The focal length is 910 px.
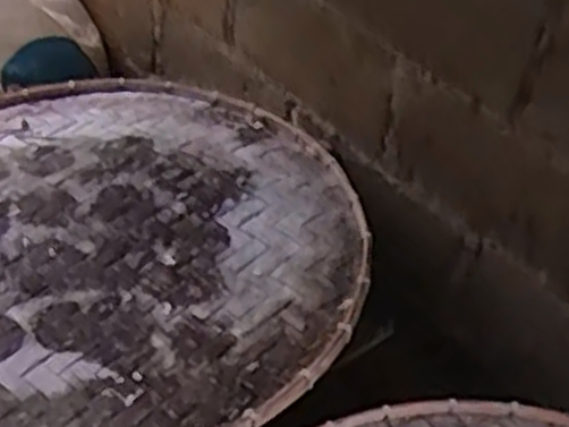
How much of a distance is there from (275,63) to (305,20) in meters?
0.115

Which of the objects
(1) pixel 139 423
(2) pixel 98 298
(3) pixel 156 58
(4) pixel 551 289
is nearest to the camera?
(1) pixel 139 423

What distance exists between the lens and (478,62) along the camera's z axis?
1.047 meters

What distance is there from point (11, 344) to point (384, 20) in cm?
57.9

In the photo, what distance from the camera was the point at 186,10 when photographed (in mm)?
1408

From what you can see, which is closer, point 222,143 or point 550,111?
point 550,111

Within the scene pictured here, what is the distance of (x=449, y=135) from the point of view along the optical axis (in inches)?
44.76

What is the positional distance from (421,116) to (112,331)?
46.9 centimetres

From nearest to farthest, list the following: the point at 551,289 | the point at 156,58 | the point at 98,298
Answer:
the point at 98,298
the point at 551,289
the point at 156,58

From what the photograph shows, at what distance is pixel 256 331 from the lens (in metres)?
0.970

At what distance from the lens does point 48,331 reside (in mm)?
930

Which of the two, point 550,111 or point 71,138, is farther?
point 71,138

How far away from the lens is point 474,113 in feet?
3.577

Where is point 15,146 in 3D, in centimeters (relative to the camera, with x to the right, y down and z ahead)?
(-35.8, -8.8, 117.5)

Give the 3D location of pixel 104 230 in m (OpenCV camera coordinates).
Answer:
(-0.210, 0.020, 1.050)

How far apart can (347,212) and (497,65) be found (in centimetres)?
24.6

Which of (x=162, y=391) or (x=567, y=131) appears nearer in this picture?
(x=162, y=391)

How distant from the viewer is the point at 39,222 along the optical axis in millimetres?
1042

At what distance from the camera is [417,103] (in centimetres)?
114.1

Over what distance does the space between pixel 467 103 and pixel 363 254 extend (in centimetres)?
21.3

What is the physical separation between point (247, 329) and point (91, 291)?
0.572 ft

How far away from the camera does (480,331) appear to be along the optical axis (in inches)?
48.22

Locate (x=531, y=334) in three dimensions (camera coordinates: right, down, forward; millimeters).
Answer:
(298, 148, 1185)
